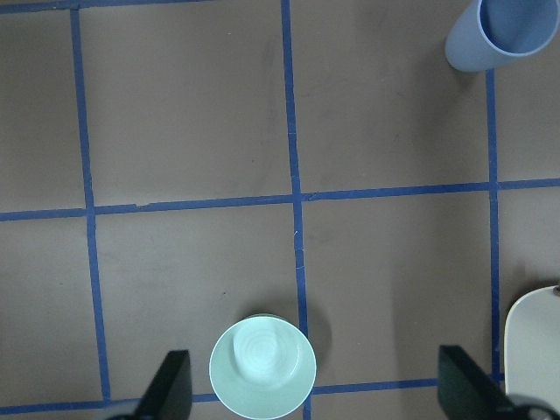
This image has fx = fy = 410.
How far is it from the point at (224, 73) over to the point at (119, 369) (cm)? 38.0
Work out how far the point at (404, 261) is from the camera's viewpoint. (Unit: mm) 495
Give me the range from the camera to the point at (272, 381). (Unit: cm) 49.8
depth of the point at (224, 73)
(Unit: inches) 18.6
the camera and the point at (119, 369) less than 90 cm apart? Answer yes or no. Yes.
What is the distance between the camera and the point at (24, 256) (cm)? 48.6
